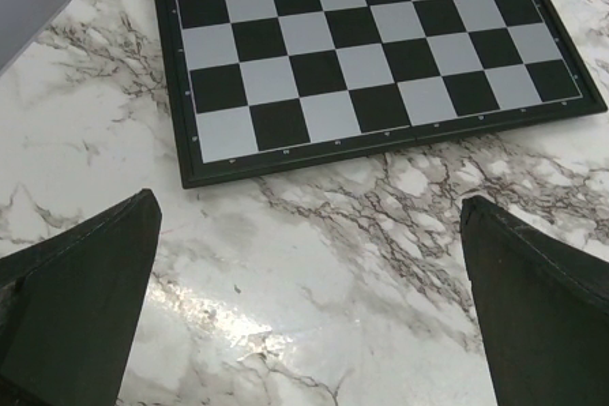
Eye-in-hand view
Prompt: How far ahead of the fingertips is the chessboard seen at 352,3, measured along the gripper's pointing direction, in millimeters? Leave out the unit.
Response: 268

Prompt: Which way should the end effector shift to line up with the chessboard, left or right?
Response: right

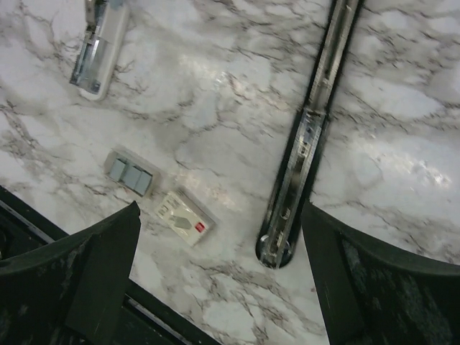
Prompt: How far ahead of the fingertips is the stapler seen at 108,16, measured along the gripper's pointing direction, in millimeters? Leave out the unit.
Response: 208

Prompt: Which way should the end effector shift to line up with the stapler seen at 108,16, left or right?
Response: left

